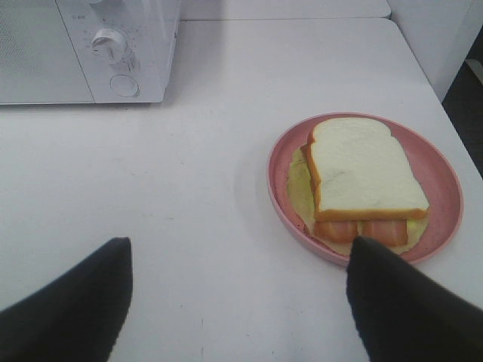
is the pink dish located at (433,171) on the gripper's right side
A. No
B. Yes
B

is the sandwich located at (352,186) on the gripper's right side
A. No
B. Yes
B

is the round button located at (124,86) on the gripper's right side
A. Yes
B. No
B

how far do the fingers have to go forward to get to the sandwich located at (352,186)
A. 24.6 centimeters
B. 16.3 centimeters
A

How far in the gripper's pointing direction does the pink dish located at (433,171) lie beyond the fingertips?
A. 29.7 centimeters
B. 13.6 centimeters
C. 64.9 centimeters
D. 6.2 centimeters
A

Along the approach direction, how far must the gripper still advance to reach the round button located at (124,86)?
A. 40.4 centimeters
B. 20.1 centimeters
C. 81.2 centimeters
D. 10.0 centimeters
A

